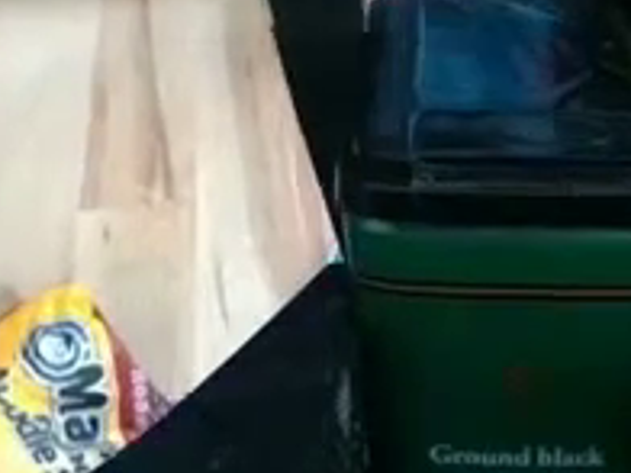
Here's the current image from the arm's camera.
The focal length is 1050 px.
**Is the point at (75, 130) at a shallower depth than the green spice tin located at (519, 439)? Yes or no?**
no

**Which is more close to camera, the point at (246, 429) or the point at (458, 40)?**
the point at (246, 429)

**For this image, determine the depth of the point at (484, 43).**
approx. 10.2 cm

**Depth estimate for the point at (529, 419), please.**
approx. 9.0 cm

